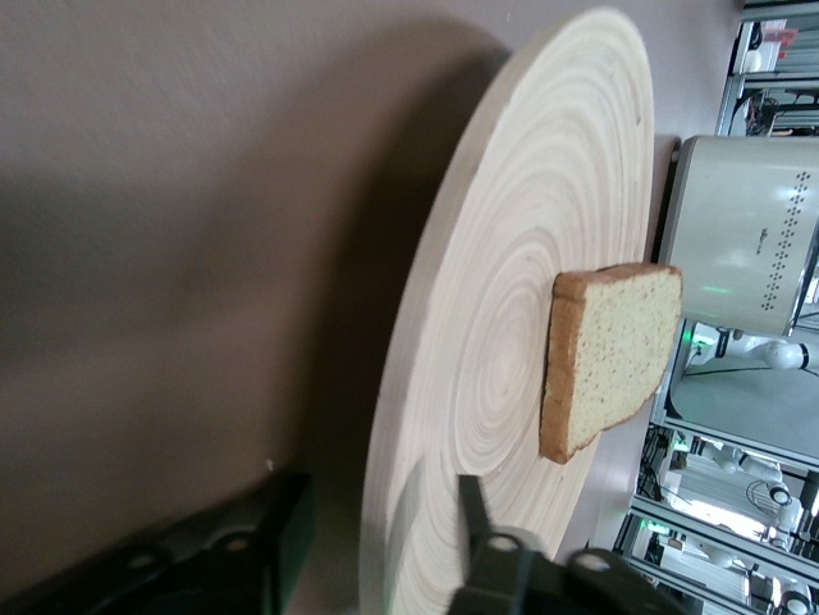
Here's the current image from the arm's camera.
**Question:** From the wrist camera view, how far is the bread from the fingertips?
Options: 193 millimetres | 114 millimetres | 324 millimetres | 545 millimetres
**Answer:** 193 millimetres

